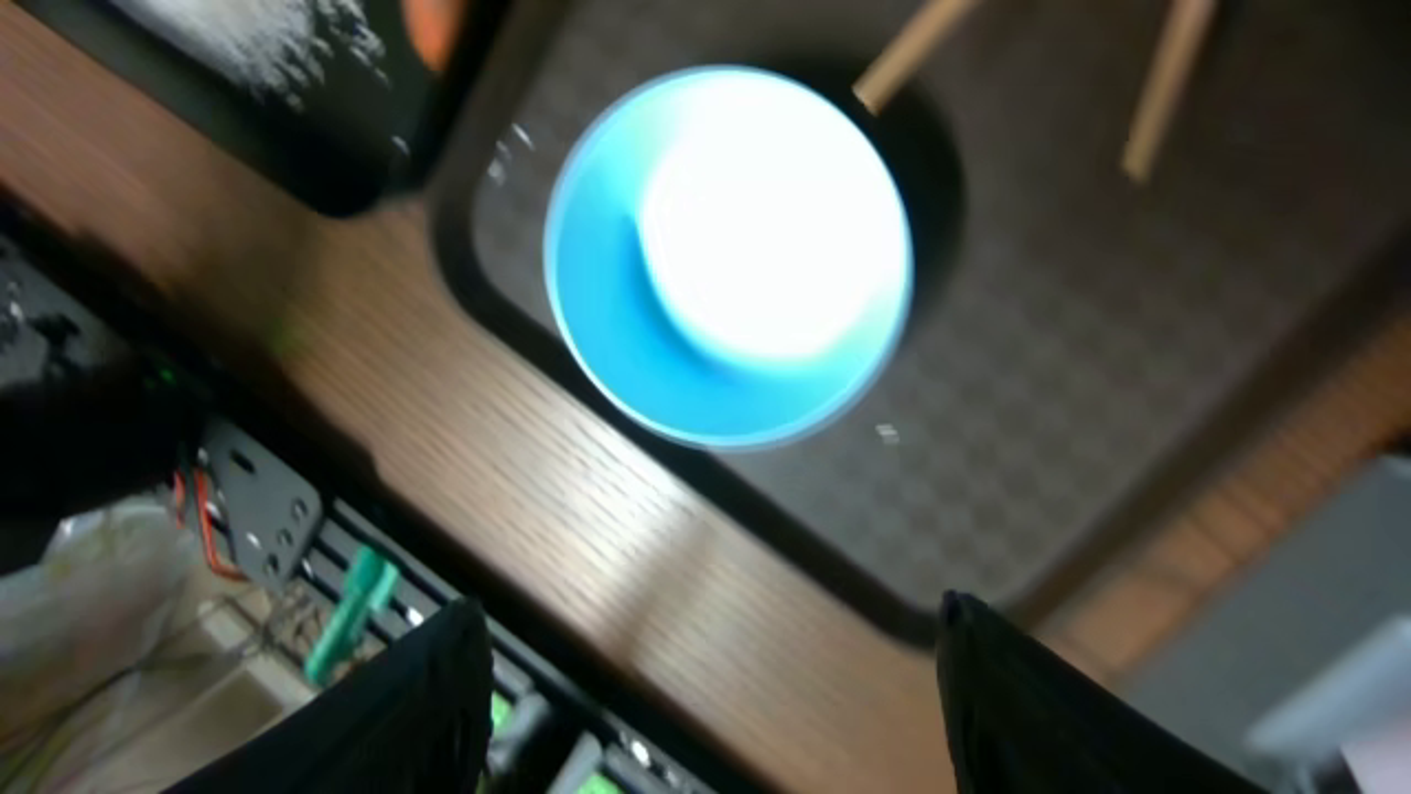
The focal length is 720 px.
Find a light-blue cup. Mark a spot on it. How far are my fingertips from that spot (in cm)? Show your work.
Where the fingertips would meet: pixel (697, 656), depth ≈ 9.5 cm
Light-blue cup: pixel (722, 398), depth ≈ 26.6 cm
Ahead = object depth - fingertip depth = 26.6 - 9.5 = 17.1 cm
Right of the fingertips ≈ 0.9 cm
Down from the fingertips ≈ -3.3 cm
Distance = √(ahead² + right² + down²) = √(17.1² + 0.9² + (-3.3)²) = 17.4 cm
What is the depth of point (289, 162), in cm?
29.9
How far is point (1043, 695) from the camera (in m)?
0.067
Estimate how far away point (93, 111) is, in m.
0.341
